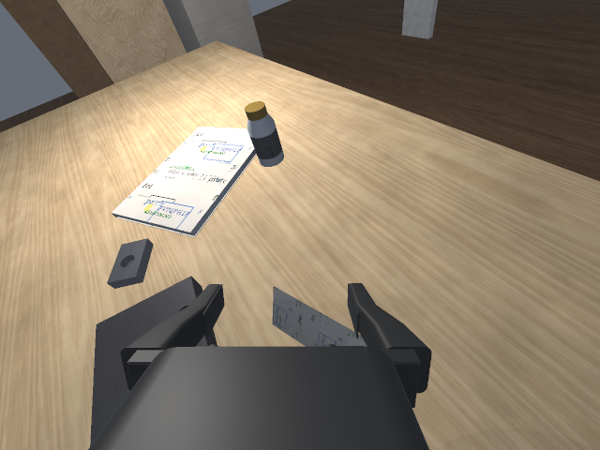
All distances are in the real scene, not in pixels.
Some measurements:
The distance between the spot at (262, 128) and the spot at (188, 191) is 14.9 centimeters.
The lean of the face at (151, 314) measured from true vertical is 90 degrees.
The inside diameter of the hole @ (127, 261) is 1.9 centimeters.
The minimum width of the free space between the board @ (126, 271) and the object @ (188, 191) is 2.5 centimeters.
